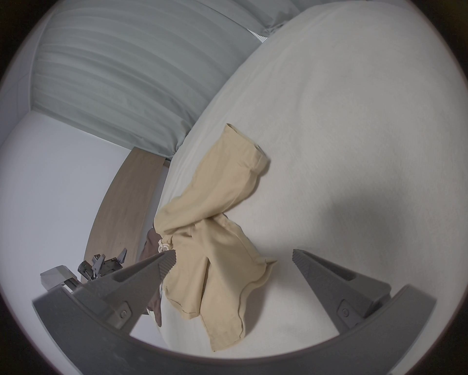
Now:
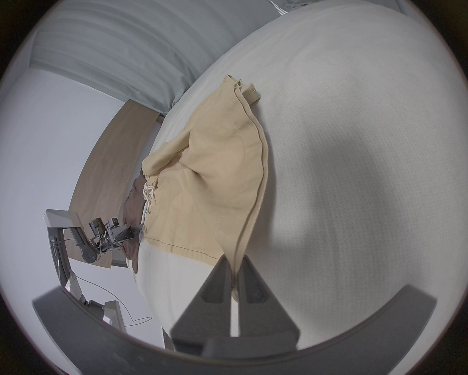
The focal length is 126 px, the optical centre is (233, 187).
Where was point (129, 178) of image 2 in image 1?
[143, 225]
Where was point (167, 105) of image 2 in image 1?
[172, 148]
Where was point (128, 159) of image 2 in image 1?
[140, 207]
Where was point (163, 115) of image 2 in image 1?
[169, 159]
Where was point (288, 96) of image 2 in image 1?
[308, 164]
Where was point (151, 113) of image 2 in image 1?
[157, 158]
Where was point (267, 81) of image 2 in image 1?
[276, 136]
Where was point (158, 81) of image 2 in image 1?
[159, 128]
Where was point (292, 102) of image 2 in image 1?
[315, 175]
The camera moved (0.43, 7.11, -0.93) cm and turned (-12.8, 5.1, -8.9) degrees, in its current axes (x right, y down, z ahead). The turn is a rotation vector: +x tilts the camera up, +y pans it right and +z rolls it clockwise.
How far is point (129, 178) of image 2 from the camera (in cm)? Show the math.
Same point in image 1: (143, 225)
Lens distortion: too large to triangulate
Depth by eye ≈ 83.7 cm
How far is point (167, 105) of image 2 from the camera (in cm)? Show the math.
Same point in image 1: (172, 148)
Lens distortion: too large to triangulate
Depth by eye ≈ 107.9 cm
